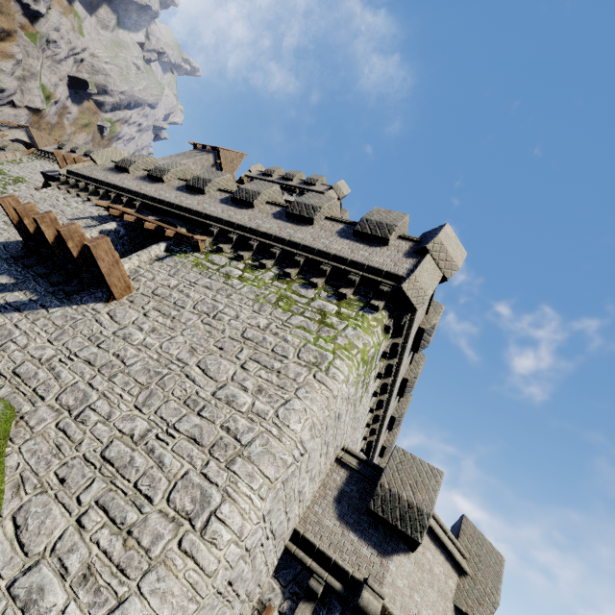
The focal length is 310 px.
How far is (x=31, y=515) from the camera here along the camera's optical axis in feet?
15.6

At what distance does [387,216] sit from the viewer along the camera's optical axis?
435 inches

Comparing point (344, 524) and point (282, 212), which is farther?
point (282, 212)

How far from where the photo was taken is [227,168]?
109 feet

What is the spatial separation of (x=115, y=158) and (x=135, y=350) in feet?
56.7

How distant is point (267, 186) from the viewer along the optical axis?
44.5ft

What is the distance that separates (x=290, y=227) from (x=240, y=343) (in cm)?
570

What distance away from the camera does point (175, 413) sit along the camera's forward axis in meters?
6.10

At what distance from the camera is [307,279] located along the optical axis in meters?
9.76

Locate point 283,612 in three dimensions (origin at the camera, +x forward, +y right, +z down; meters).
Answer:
(6.87, -0.53, 6.81)

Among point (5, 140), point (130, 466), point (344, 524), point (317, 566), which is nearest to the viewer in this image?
point (130, 466)

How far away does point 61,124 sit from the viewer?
235 ft

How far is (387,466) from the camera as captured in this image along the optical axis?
821 centimetres

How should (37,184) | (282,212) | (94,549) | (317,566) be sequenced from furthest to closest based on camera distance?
(37,184), (282,212), (317,566), (94,549)

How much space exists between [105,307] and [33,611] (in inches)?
256

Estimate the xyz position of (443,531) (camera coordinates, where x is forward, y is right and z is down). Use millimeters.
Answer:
(8453, 3738, 6168)

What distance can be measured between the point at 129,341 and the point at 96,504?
12.3 ft

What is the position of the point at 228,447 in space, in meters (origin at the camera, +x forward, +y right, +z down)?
(5.57, -1.44, 2.53)

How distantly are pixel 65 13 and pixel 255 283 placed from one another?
102m

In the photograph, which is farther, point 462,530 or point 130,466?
point 462,530

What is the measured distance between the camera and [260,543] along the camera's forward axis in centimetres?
570

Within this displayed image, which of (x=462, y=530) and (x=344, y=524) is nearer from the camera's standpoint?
(x=344, y=524)

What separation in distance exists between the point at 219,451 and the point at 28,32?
295ft
